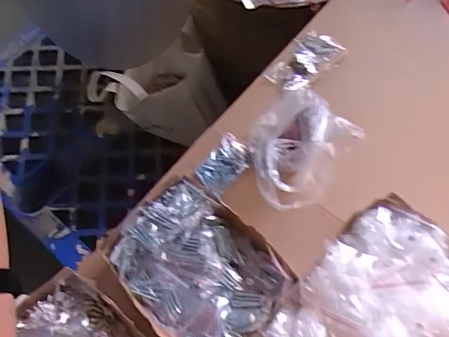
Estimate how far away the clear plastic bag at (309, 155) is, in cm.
61.6
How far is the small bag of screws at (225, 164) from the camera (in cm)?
66.0
